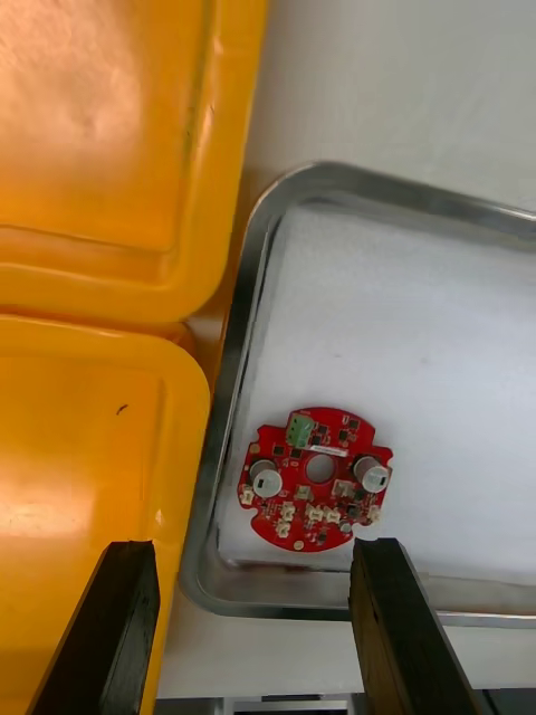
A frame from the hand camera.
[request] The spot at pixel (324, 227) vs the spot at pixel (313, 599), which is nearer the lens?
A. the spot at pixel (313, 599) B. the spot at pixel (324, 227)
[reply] B
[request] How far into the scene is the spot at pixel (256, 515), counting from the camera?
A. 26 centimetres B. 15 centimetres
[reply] A
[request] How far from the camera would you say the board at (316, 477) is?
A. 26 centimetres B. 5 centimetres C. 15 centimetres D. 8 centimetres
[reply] A
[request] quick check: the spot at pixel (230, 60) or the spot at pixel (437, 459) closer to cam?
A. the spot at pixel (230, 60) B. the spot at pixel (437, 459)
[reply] A
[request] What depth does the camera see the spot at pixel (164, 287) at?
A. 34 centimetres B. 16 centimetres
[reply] B
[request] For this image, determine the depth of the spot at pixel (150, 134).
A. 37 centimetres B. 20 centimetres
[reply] B
